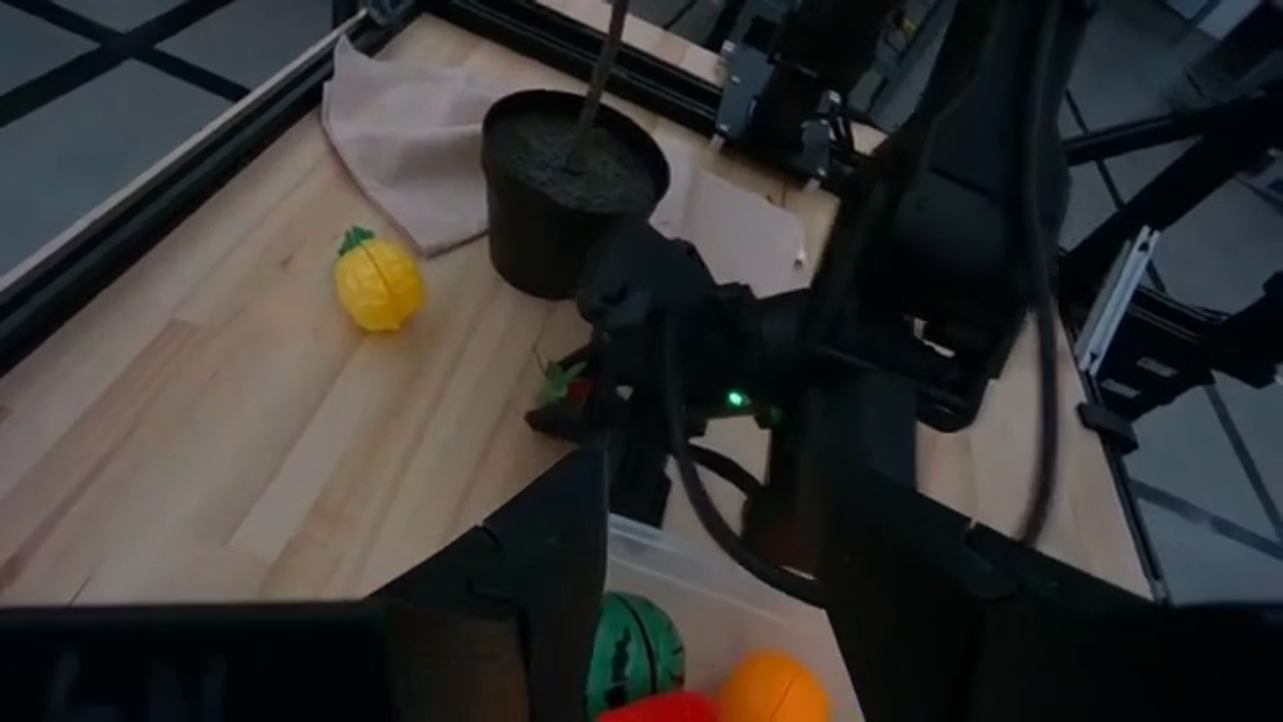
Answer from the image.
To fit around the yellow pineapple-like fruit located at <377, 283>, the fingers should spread 0.05 m.
